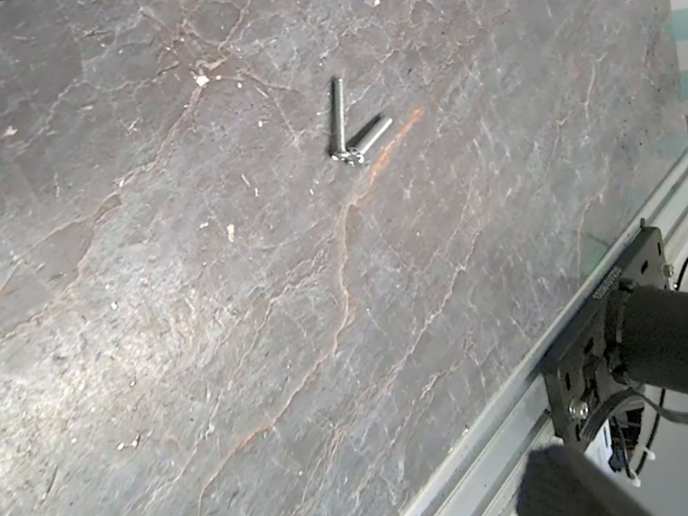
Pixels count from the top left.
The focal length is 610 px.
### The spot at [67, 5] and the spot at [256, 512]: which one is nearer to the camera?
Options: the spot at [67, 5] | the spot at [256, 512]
the spot at [67, 5]

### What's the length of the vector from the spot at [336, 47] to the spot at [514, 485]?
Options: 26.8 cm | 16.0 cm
26.8 cm

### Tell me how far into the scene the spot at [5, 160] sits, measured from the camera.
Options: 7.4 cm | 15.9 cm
15.9 cm

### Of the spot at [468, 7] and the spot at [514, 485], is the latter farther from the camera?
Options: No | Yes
Yes

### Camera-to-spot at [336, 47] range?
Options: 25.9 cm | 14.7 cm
25.9 cm

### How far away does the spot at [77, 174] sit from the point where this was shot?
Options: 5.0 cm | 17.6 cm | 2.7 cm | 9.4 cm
17.6 cm

